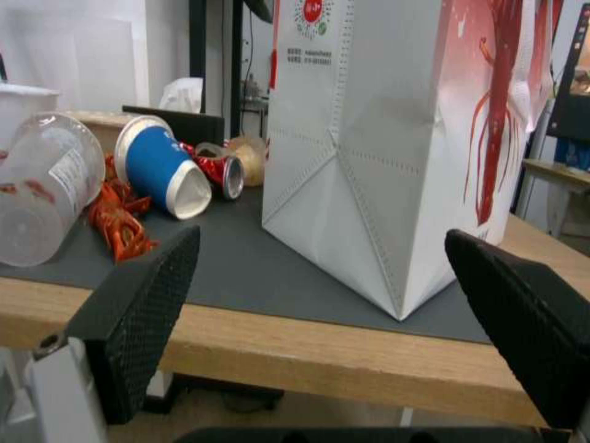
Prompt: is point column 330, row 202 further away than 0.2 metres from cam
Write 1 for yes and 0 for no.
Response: 1

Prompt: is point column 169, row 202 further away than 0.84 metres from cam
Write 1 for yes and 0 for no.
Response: 0

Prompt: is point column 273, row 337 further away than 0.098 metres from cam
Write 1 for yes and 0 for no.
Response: 1

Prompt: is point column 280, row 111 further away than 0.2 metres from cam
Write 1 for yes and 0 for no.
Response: 1

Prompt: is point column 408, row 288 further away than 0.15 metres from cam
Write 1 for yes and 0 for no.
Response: 1

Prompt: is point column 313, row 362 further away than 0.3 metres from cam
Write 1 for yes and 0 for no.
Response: 0

